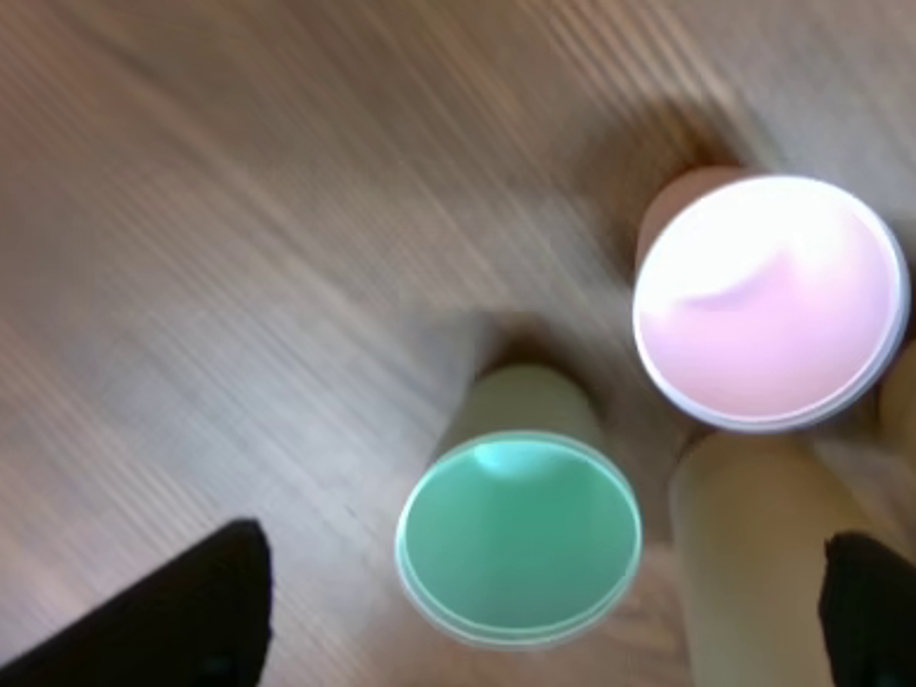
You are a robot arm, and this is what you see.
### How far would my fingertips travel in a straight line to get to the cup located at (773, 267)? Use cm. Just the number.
16.5

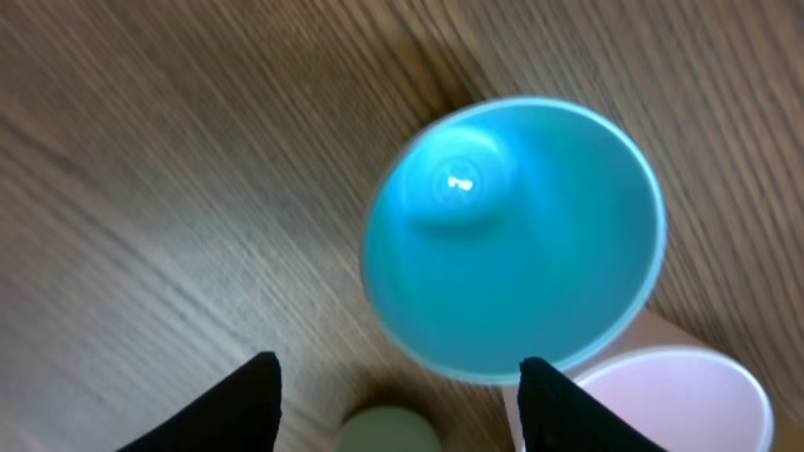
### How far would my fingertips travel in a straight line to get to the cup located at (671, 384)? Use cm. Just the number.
8.0

